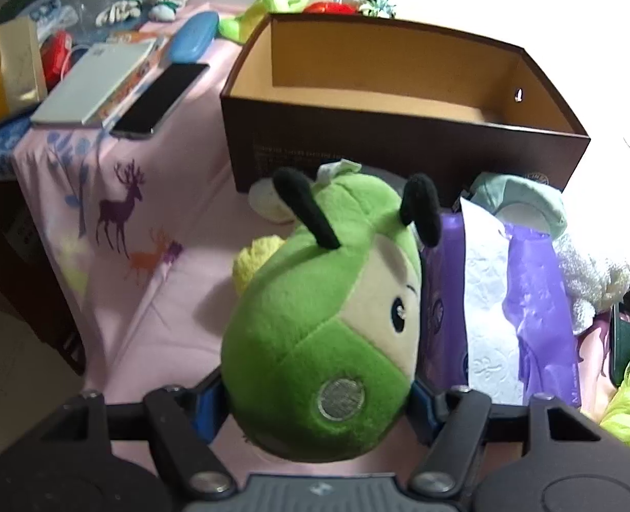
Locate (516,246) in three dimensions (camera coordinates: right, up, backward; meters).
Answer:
(0.141, 0.008, -0.242)

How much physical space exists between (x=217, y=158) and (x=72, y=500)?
0.406 m

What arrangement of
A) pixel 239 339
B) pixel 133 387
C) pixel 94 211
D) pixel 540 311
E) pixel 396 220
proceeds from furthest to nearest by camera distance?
pixel 94 211 > pixel 133 387 > pixel 540 311 > pixel 396 220 > pixel 239 339

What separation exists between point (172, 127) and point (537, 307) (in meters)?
0.450

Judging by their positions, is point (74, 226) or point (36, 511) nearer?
point (36, 511)

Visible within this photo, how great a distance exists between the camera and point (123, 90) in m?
0.513

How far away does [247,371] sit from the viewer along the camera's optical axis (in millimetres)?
107

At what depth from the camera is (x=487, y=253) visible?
0.752 ft

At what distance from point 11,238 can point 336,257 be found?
3.961 ft

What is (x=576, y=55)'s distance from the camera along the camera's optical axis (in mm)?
544

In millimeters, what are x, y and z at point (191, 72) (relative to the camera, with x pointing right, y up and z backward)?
(-186, 278, -509)

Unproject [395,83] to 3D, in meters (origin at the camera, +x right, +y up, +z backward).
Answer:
(0.103, 0.228, -0.459)

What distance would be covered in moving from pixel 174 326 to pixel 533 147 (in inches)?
12.91

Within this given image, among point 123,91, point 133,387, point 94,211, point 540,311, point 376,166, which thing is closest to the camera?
point 540,311

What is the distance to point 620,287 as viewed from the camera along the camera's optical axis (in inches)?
9.81

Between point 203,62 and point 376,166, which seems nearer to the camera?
point 376,166

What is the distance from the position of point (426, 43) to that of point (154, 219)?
0.390 m

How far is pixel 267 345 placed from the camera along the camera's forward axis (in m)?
0.104

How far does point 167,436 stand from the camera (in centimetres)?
7.2

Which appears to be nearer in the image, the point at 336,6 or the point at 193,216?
the point at 193,216

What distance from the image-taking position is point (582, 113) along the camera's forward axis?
0.500 m

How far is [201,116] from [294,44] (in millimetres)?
150

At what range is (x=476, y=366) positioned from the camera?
0.190m
